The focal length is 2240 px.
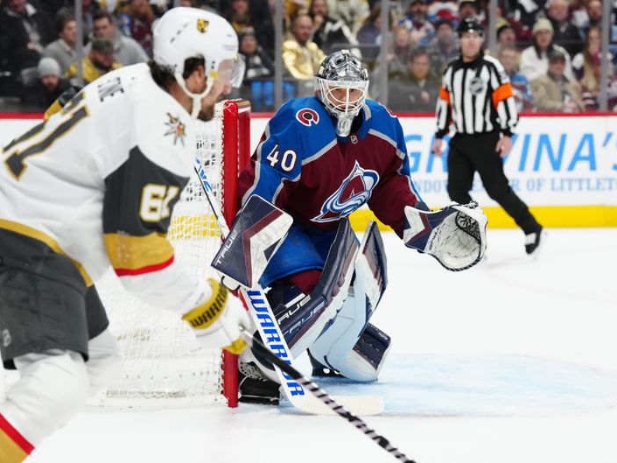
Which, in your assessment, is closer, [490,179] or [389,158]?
[389,158]

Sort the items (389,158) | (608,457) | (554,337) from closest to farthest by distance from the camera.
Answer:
1. (608,457)
2. (389,158)
3. (554,337)

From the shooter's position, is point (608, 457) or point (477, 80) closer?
point (608, 457)

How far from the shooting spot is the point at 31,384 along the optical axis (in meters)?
4.03

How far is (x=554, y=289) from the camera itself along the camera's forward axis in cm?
1069

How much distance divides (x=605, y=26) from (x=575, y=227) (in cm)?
164

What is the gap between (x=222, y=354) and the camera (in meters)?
6.55

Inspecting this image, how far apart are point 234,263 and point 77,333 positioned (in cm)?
191

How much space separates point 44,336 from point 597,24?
11.9m

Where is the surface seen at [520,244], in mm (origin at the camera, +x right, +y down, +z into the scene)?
(1279, 79, 13510)

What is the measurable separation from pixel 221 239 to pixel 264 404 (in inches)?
19.7

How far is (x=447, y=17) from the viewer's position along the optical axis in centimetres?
1565

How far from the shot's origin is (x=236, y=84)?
496cm

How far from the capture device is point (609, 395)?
6843 mm

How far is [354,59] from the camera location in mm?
6544

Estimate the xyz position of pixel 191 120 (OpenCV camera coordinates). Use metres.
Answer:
(-0.22, -0.21, 4.27)

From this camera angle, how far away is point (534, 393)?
685 centimetres

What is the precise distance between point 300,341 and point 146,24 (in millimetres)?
8614

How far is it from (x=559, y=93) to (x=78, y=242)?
1162cm

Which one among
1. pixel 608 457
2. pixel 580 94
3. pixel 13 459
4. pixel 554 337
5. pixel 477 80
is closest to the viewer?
pixel 13 459

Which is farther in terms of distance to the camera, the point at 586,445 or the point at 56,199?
the point at 586,445

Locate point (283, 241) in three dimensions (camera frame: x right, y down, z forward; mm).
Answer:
(-72, 28, 6600)

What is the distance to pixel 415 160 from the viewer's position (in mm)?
14223
